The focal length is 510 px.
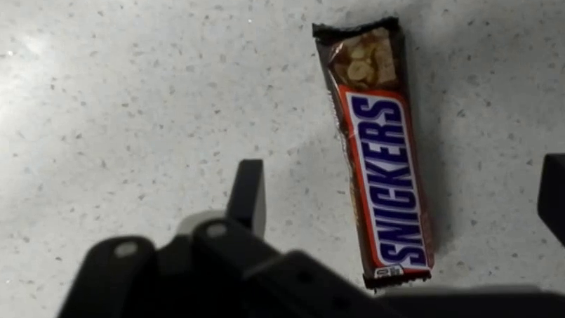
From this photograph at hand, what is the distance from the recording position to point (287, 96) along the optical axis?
8.53 inches

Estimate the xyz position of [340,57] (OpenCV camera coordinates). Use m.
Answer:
(0.022, -0.039, 0.192)

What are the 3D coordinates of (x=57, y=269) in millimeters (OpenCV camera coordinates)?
(-104, 51, 249)

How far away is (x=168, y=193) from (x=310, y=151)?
0.066 meters

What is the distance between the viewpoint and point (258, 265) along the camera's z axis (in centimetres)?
10.0

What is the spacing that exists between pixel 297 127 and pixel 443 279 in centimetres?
9.9

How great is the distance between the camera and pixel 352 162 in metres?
0.205

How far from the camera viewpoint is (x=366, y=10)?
20.3 cm

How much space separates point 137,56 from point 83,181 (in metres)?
0.063

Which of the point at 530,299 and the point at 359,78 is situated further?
the point at 359,78

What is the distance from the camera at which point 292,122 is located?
0.722 ft

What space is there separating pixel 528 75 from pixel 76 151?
197 millimetres

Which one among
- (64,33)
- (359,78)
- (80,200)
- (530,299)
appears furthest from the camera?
(80,200)

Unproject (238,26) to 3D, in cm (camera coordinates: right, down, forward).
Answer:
(-1.8, -5.5, 20.9)

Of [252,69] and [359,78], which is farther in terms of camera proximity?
[252,69]

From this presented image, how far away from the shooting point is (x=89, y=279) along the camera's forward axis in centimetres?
10.1

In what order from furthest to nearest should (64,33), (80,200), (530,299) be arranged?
(80,200), (64,33), (530,299)

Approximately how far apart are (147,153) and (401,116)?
111 mm

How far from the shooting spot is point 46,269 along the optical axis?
0.249 m

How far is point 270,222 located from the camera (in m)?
0.235

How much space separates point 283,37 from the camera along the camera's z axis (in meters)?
0.209

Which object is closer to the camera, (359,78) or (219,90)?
(359,78)

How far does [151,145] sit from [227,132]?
0.034m
